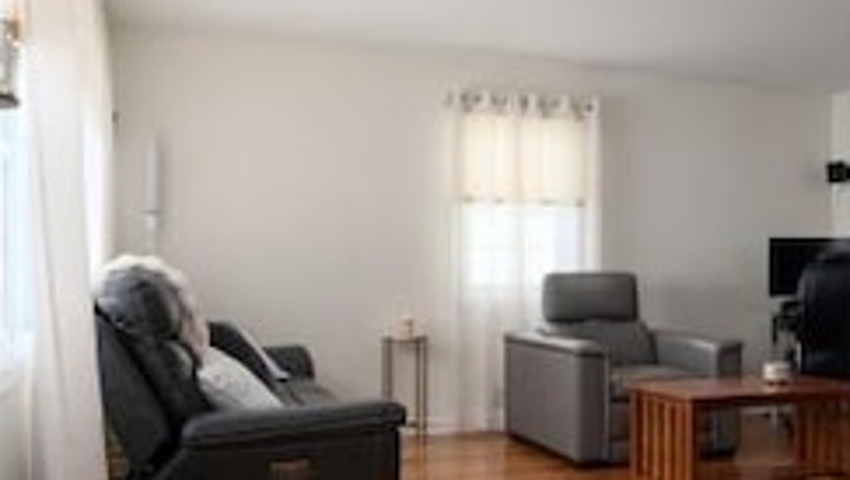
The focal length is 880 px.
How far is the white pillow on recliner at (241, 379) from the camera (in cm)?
296.7
